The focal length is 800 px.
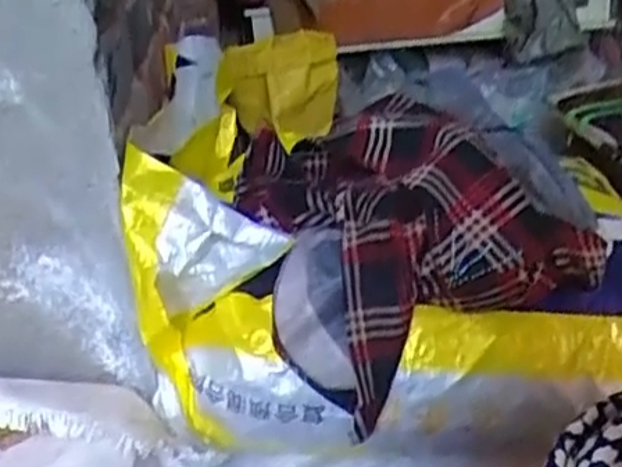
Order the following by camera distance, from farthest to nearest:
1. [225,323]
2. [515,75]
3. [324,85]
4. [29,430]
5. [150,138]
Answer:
[324,85], [515,75], [150,138], [225,323], [29,430]

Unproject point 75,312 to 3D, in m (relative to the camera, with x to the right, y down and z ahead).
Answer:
(-0.169, 0.057, 0.586)

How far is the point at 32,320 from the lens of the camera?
0.584m

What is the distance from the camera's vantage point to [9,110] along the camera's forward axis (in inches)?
19.75

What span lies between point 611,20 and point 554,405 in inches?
84.13

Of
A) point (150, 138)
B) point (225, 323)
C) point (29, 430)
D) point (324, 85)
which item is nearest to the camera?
point (29, 430)

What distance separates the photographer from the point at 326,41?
2.454 meters

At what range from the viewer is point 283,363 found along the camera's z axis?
568mm

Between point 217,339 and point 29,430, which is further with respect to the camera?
point 217,339

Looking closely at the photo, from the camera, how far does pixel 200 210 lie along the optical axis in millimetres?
556

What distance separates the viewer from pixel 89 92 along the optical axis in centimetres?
52.0

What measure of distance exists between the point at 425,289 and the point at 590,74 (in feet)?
6.813

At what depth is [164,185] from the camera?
1.785 feet

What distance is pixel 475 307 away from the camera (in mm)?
578

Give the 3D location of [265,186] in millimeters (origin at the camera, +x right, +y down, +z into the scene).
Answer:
(-35, -36, 623)

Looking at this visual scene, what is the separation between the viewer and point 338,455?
641mm

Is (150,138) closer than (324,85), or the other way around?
(150,138)

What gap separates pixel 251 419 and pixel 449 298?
0.558ft

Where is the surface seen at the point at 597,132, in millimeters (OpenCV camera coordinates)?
(654, -230, 1807)

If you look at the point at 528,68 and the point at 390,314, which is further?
the point at 528,68

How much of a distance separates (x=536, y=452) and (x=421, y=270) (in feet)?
0.618

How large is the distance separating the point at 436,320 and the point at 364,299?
0.065m

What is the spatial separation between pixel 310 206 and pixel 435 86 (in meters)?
0.154
